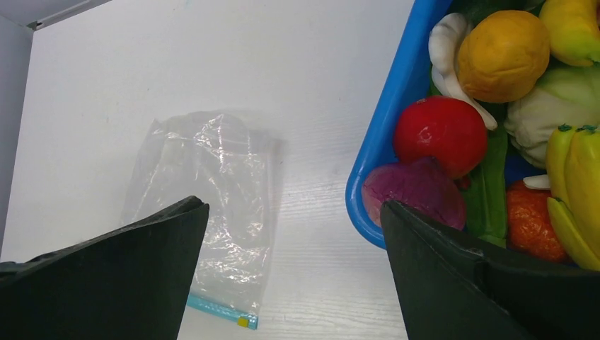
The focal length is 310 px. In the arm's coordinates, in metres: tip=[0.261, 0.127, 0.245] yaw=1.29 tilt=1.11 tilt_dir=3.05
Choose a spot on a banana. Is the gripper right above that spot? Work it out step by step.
Banana: at (567, 15)
Spot straight below the gripper: (366, 222)
Gap right in the picture ~ 0.169 m
Gap up in the picture ~ 0.141 m
Picture right, in the arm's axes = (cos(yaw), sin(yaw)) = (cos(1.29), sin(1.29)) = (0.277, 0.961)
Picture up, in the arm's axes = (-sin(yaw), cos(yaw)) = (-0.961, 0.277)
Move = gap right * picture right + gap up * picture up = 0.169 * (0.277, 0.961) + 0.141 * (-0.961, 0.277) = (-0.089, 0.201) m
Target = tip + move = (0.261, 0.127) + (-0.089, 0.201) = (0.172, 0.328) m
Length of the move = sqrt((-0.089)**2 + 0.201**2) = 0.220 m
Lined up (within 0.02 m)? 0.220 >= 0.02, so no
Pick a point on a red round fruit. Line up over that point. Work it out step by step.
Red round fruit: at (440, 131)
Spot straight below the gripper: (366, 222)
Gap right in the picture ~ 0.079 m
Gap up in the picture ~ 0.064 m
Picture right, in the arm's axes = (cos(yaw), sin(yaw)) = (cos(1.29), sin(1.29)) = (0.277, 0.961)
Picture up, in the arm's axes = (-sin(yaw), cos(yaw)) = (-0.961, 0.277)
Move = gap right * picture right + gap up * picture up = 0.079 * (0.277, 0.961) + 0.064 * (-0.961, 0.277) = (-0.040, 0.094) m
Target = tip + move = (0.261, 0.127) + (-0.040, 0.094) = (0.221, 0.221) m
Length of the move = sqrt((-0.040)**2 + 0.094**2) = 0.102 m
Lined up before the move (within 0.02 m)? 0.102 >= 0.02, so no
